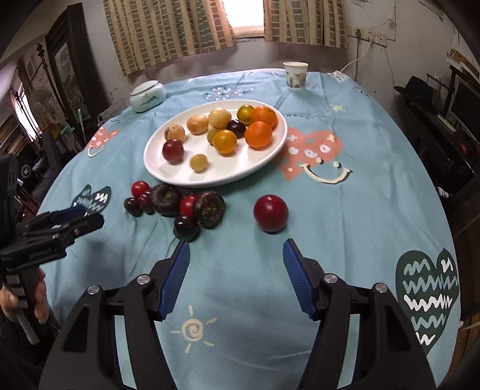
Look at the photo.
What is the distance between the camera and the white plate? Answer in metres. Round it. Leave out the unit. 0.28
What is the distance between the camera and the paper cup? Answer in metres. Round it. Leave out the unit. 0.41
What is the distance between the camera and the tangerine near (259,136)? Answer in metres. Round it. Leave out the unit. 0.27
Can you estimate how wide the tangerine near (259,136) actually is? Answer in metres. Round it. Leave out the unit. 0.04
